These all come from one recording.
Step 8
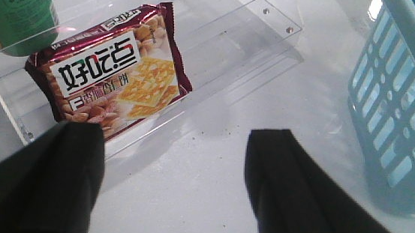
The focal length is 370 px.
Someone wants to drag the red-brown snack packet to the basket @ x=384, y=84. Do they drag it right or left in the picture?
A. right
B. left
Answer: A
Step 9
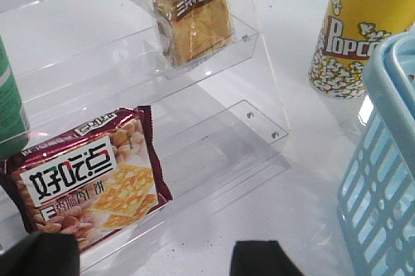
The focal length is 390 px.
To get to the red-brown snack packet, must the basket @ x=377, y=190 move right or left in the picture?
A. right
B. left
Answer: B
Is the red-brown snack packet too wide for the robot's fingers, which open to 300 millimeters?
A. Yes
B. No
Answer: B
